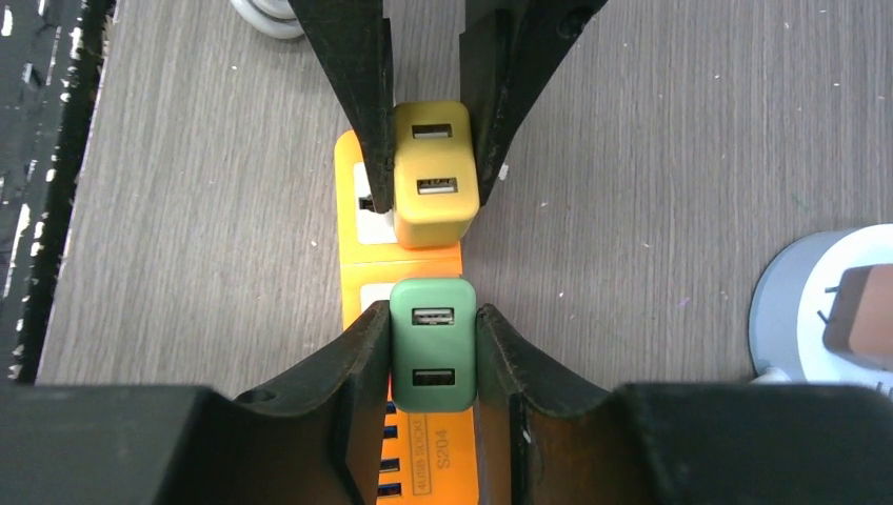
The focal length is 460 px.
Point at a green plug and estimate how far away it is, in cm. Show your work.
Location: (432, 302)
Endpoints: (432, 278), (432, 411)
Apparent size = 411 - 278 = 133 px
Actual size ≈ 3.9 cm
Distance = focal length × actual size / apparent size = 460 × 3.9 / 133 = 13.5 cm
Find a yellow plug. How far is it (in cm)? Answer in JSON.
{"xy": [435, 176], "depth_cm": 13.9}
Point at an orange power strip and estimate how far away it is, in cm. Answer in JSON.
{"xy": [429, 458], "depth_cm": 16.7}
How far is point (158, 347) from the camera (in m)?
0.199
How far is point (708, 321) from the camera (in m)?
0.226
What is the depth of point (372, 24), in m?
0.095
